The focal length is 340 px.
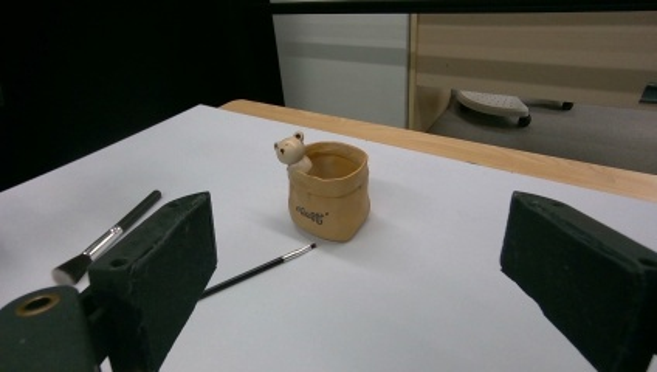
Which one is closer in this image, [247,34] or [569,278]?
[569,278]

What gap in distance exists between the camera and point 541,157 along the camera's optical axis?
461 mm

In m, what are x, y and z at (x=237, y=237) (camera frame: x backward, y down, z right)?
(-0.356, 0.055, -0.095)

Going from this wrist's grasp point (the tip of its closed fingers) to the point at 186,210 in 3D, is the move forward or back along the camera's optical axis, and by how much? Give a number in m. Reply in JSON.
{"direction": "back", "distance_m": 0.030}

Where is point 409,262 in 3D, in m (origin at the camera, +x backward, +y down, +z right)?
(-0.306, 0.070, 0.075)

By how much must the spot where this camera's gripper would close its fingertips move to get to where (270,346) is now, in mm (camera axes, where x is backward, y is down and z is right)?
(-140, 114, -52)

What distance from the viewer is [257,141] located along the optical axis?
21.39 inches

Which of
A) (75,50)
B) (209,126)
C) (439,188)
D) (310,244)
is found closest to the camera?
(310,244)

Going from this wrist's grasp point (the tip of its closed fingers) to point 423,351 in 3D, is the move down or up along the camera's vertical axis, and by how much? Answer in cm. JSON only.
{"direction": "down", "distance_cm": 11.1}

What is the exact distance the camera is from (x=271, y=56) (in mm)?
1641

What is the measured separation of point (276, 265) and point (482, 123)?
182.4 cm

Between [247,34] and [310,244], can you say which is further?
[247,34]

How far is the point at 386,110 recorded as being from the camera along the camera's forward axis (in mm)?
1635

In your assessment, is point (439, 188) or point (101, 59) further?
point (101, 59)

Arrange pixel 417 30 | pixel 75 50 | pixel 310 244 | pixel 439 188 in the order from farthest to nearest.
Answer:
1. pixel 417 30
2. pixel 75 50
3. pixel 439 188
4. pixel 310 244

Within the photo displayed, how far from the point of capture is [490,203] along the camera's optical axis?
0.362 meters

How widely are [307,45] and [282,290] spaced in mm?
1565

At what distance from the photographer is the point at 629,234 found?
307 mm

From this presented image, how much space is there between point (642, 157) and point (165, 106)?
2.066m

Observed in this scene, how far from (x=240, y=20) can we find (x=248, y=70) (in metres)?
0.215

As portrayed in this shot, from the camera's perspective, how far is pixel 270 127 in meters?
0.584

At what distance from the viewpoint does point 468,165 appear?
428 millimetres

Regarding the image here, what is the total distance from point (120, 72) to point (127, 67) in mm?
35

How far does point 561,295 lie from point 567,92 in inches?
58.75

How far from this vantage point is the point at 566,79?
1.232 meters

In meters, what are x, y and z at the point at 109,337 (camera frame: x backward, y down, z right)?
(-0.062, 0.028, -0.040)

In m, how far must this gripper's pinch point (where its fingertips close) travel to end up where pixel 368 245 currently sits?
0.225
